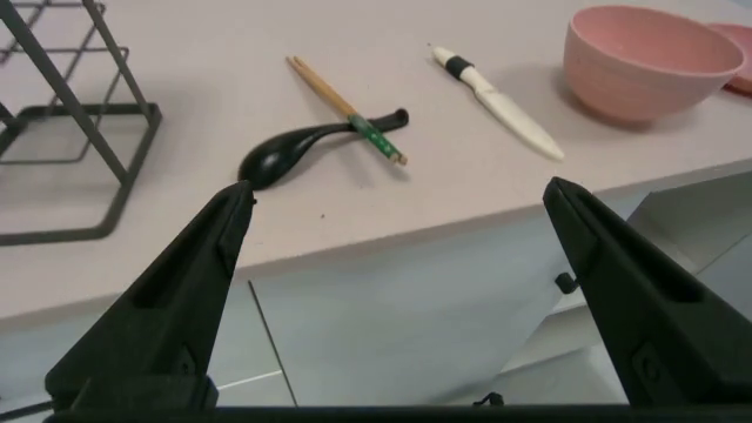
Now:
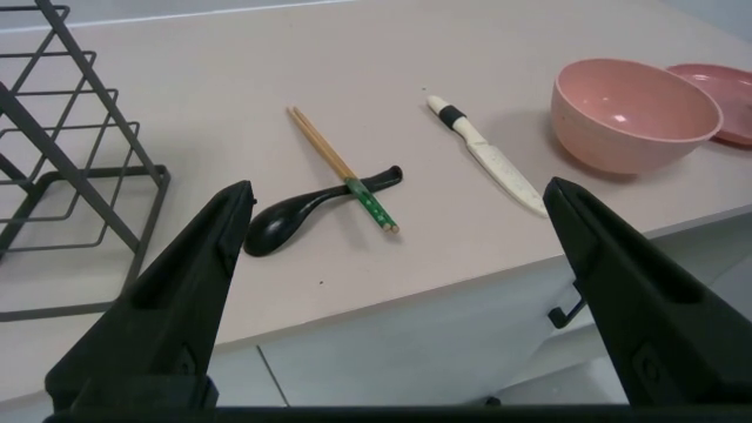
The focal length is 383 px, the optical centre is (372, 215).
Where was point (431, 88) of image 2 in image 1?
[435, 42]
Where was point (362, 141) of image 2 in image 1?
[365, 88]
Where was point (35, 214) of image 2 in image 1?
[15, 148]
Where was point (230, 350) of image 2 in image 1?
hidden
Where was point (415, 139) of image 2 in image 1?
[420, 87]
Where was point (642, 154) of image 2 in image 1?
[661, 93]
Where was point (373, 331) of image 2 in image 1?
[375, 279]
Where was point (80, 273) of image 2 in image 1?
[61, 202]
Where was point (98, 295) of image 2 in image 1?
[78, 222]
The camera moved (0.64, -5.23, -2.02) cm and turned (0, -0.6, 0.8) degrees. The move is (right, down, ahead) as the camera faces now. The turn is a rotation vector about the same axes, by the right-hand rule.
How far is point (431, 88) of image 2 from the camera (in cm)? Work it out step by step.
Same point in image 1: (435, 42)
Lens distortion: small
Without the rotation = (435, 42) rotated by (0, 0.6, -0.8) degrees = (437, 41)
Shift in y = 41 - 88 = -47 px
Pixels from centre = 41 - 215 = -174 px
Depth = (focal length * move down - pixels from centre * move ahead) / shift = (383 * (-5.23) - (-174) * (-2.02)) / (-47) = (-2003.09 - 351.48) / (-47) = -2354.57 / (-47) = 50.1 cm
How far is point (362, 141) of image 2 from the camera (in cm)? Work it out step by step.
Same point in image 1: (365, 88)
Lens distortion: small
Without the rotation = (365, 88) rotated by (0, 0.6, -0.8) degrees = (367, 88)
Shift in y = 88 - 141 = -53 px
Pixels from centre = 88 - 215 = -127 px
Depth = (focal length * move down - pixels from centre * move ahead) / shift = (383 * (-5.23) - (-127) * (-2.02)) / (-53) = (-2003.09 - 256.54) / (-53) = -2259.63 / (-53) = 42.6 cm
